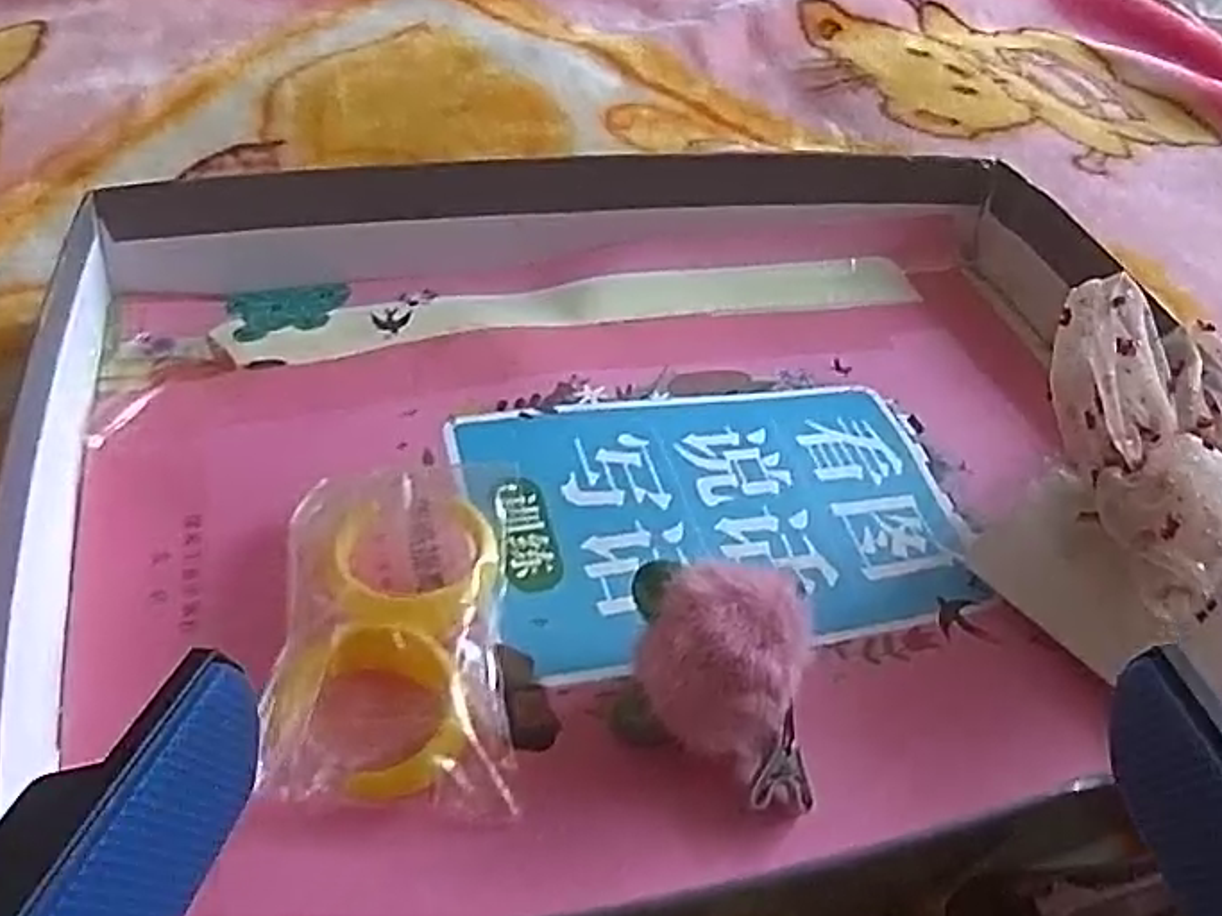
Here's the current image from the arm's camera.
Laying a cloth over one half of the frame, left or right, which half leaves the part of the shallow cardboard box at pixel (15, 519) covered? left
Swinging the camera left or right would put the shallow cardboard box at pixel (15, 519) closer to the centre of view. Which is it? left
